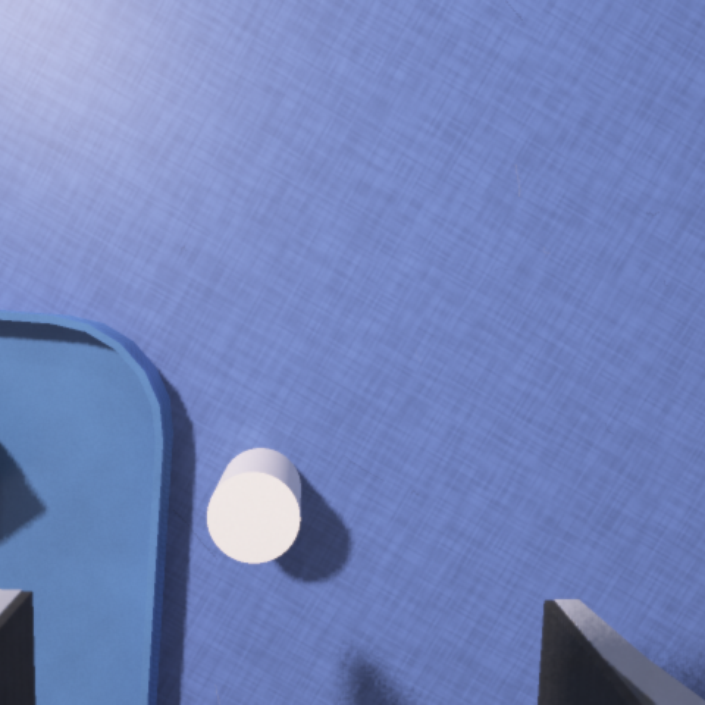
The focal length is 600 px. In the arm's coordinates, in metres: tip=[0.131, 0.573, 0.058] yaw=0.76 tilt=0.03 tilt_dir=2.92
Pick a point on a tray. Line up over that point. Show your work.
Tray: at (34, 505)
Spot straight below the gripper: (295, 499)
Gap right in the picture ≈ -0.090 m
Gap up in the picture ≈ -0.013 m
Picture right, in the arm's axes = (cos(yaw), sin(yaw)) = (cos(0.76), sin(0.76)) = (0.725, 0.689)
Picture up, in the arm's axes = (-sin(yaw), cos(yaw)) = (-0.689, 0.725)
Move = gap right × picture right + gap up × picture up = -0.090 × (0.725, 0.689) + (-0.013) × (-0.689, 0.725) = (-0.056, -0.071) m
New position = tip + move = (0.131, 0.573) + (-0.056, -0.071) = (0.075, 0.502) m
Length of the move = √((-0.056)² + (-0.071)²) = 0.090 m
Already lined up (within 0.02 m)? 0.090 ≥ 0.02, so no
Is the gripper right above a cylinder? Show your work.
Cylinder: at (256, 507)
Spot straight below the gripper: (295, 499)
Gap right in the picture ≈ -0.012 m
Gap up in the picture ≈ -0.002 m
Picture right, in the arm's axes = (cos(yaw), sin(yaw)) = (cos(0.76), sin(0.76)) = (0.725, 0.689)
Picture up, in the arm's axes = (-sin(yaw), cos(yaw)) = (-0.689, 0.725)
Move = gap right × picture right + gap up × picture up = -0.012 × (0.725, 0.689) + (-0.002) × (-0.689, 0.725) = (-0.007, -0.010) m
New position = tip + move = (0.131, 0.573) + (-0.007, -0.010) = (0.124, 0.563) m
Length of the move = √((-0.007)² + (-0.010)²) = 0.012 m
Lined up (within 0.02 m)? 0.012 < 0.02, so yes
